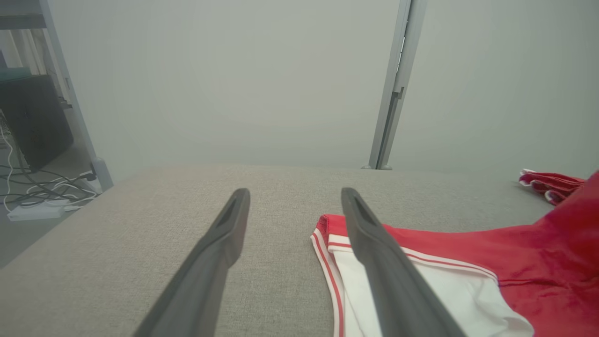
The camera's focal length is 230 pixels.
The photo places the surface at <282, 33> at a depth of 61.9 cm.
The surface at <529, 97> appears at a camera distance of 69.5 cm.
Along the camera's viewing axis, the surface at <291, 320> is 19.1 cm out.
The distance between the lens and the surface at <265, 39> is 62.3 cm.
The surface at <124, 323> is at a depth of 18.2 cm.
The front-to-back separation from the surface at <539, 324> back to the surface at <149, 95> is 49.6 cm.
